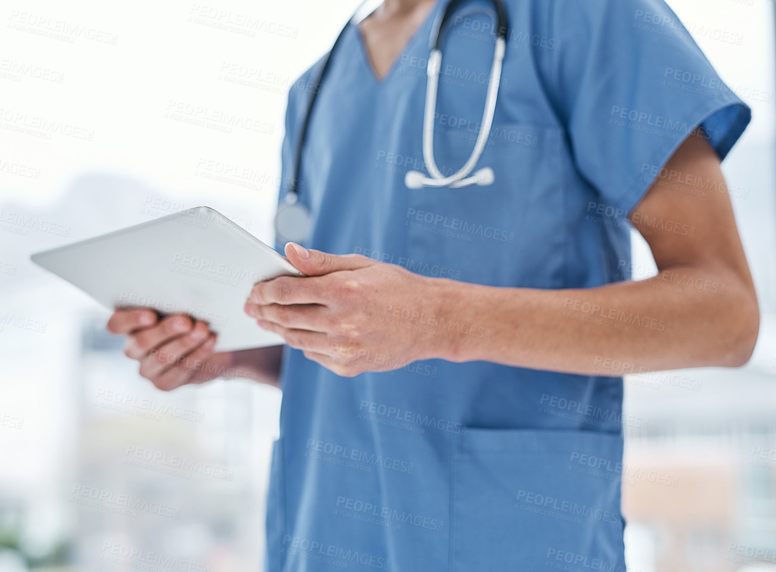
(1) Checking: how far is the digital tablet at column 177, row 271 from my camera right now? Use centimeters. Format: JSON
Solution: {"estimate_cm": 67.6}
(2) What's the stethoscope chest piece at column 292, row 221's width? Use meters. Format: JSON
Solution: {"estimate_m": 0.038}
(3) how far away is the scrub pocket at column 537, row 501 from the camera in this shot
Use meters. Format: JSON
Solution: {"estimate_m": 0.677}
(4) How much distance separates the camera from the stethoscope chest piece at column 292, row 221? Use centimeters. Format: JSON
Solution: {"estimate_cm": 91.4}
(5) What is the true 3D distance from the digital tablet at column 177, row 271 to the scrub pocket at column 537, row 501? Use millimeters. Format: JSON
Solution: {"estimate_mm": 339}
